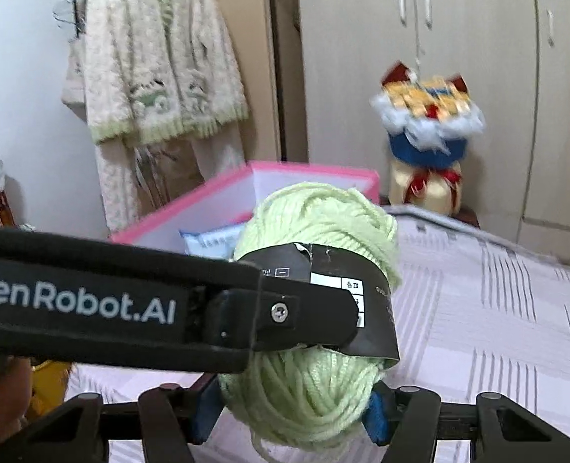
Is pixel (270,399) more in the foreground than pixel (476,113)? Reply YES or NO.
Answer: YES.
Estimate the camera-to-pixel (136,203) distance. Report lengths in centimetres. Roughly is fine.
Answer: 115 cm.
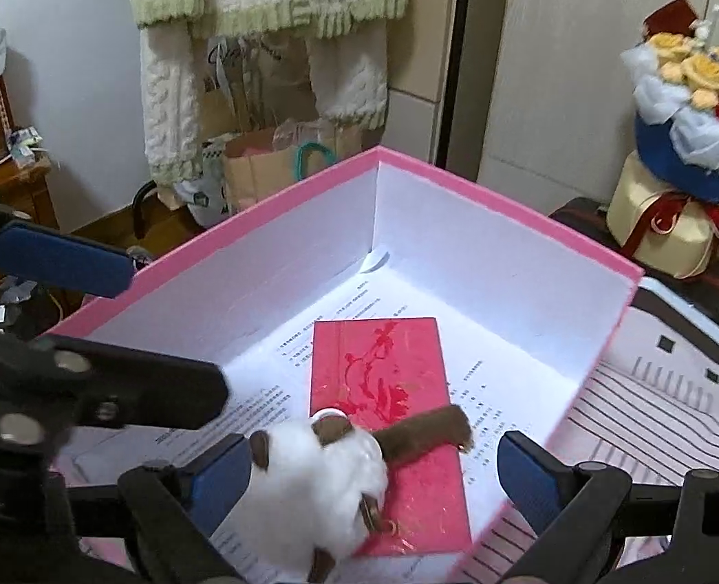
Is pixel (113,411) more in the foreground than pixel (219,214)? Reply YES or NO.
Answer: YES.
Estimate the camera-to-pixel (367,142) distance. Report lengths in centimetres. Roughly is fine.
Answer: 130 cm.
